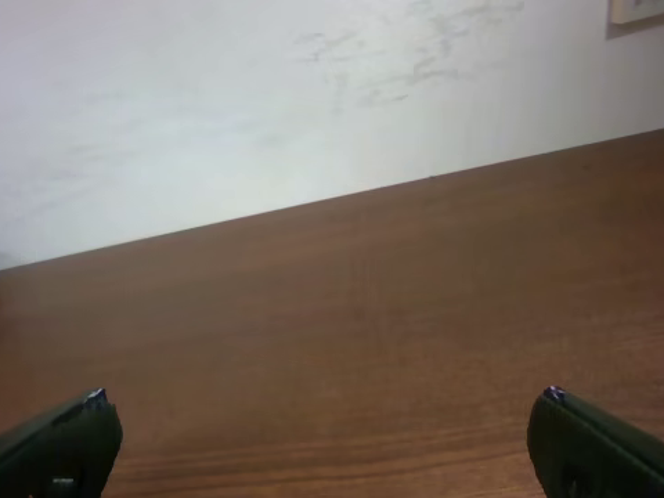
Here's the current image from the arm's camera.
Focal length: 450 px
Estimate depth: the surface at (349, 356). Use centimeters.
~35.3 cm
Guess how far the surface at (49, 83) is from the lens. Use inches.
~21.6 in
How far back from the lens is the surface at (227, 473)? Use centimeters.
~28.5 cm
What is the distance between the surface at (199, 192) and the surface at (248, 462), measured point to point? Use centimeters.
~41.7 cm
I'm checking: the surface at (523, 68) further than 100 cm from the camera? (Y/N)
N
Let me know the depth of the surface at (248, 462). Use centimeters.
~28.9 cm
